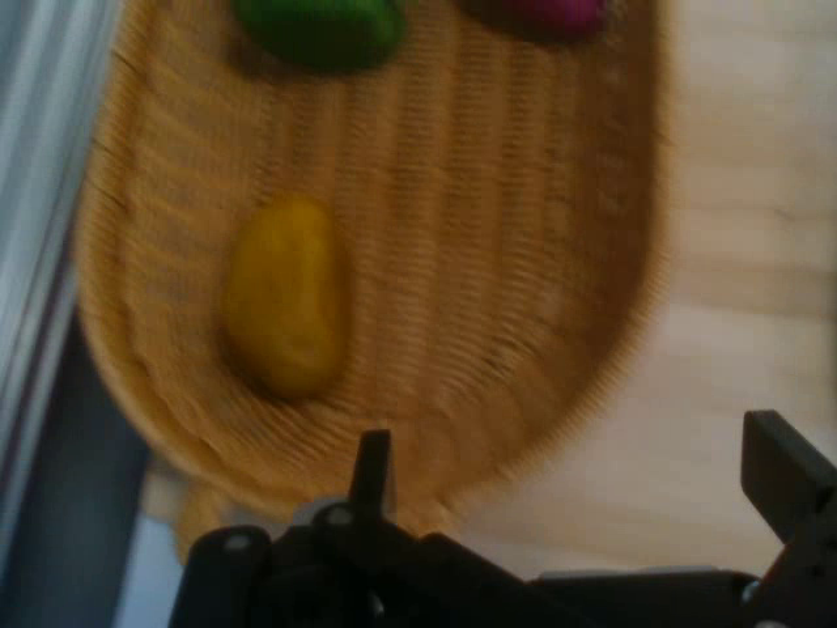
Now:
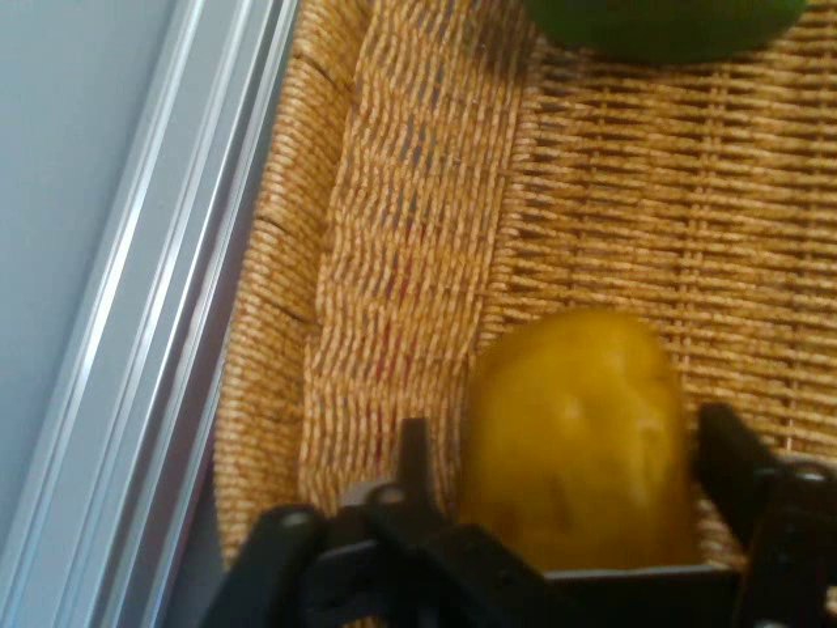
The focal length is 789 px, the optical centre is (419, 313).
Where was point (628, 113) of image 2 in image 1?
[313, 95]
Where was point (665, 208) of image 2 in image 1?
[332, 148]
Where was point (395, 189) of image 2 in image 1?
[175, 134]
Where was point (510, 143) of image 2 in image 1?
[247, 111]
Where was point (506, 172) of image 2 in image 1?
[245, 127]
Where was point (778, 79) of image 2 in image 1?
[390, 79]
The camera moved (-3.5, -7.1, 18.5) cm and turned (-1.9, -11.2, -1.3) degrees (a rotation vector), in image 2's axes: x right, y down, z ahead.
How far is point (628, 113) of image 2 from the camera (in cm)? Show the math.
Same point in image 1: (313, 95)
Lens distortion: small
With the camera's turn undone = (313, 95) rotated by (1.9, 11.2, 1.3) degrees = (473, 67)
Parallax in x = 473 − 628 = -155 px
Pixels from centre = 473 − 419 = 54 px
Depth = (focal length × move right − pixels from centre × move ahead) / parallax = (789 × (-3.5) − 54 × 18.5) / (-155) = (-2761.5 − 999) / (-155) = -3760.5 / (-155) = 24.3 cm
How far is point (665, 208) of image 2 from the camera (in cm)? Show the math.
Same point in image 1: (332, 148)
Lens distortion: small
With the camera's turn undone = (332, 148) rotated by (1.9, 11.2, 1.3) degrees = (491, 121)
Parallax in x = 491 − 665 = -174 px
Pixels from centre = 491 − 419 = 72 px
Depth = (focal length × move right − pixels from centre × move ahead) / parallax = (789 × (-3.5) − 72 × 18.5) / (-174) = (-2761.5 − 1332) / (-174) = -4093.5 / (-174) = 23.5 cm
